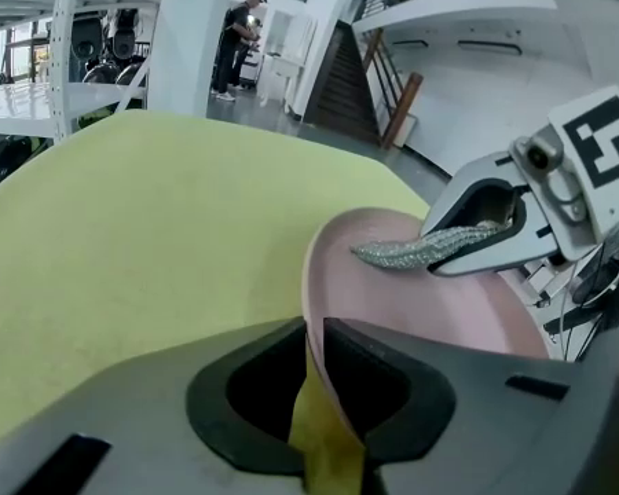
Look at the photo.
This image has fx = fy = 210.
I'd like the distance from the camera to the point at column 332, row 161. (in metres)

Estimated at 0.380 metres.

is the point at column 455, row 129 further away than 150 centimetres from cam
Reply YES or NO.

YES

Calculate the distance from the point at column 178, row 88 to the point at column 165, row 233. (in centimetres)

About 85.9 centimetres apart.

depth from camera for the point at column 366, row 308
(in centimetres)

That's 15.2 centimetres.

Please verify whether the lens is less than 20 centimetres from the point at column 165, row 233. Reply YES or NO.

YES

